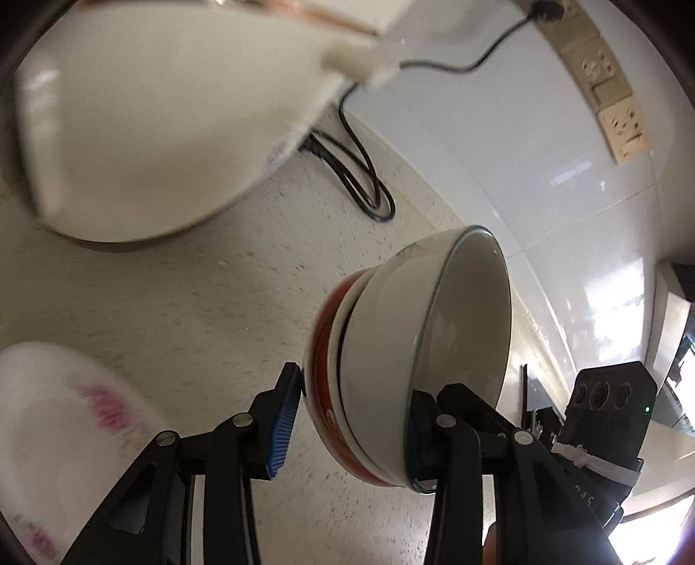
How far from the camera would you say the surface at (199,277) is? ~6.2 inches
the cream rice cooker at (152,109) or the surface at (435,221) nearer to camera the cream rice cooker at (152,109)
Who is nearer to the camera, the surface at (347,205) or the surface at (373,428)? the surface at (373,428)
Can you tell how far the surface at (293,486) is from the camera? ~5.8 inches
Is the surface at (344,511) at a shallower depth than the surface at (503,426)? no
